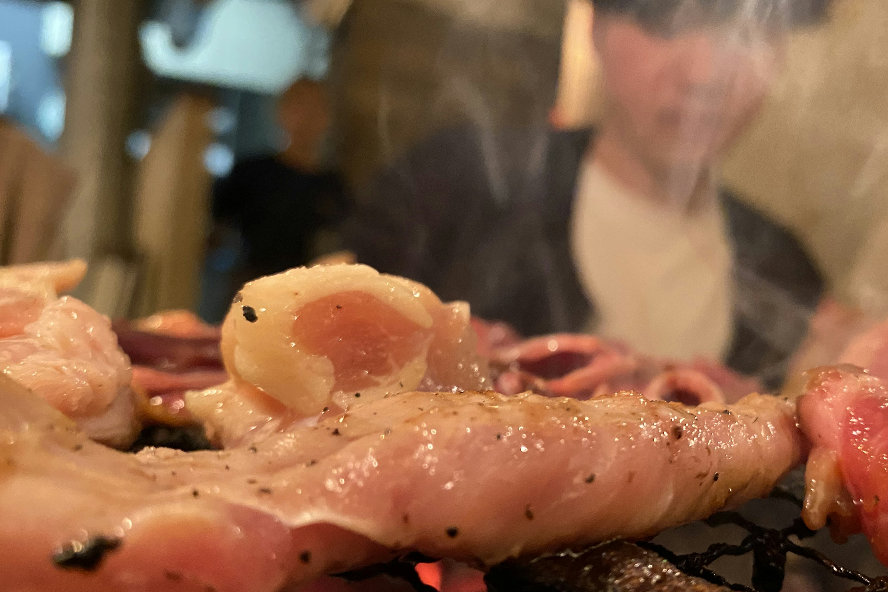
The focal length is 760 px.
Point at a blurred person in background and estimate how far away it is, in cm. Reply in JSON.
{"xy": [285, 192], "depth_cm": 232.3}
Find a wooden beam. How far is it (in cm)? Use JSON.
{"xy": [103, 92], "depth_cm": 207.3}
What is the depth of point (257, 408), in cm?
77.2
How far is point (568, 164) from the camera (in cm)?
217.0
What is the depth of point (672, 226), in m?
2.10
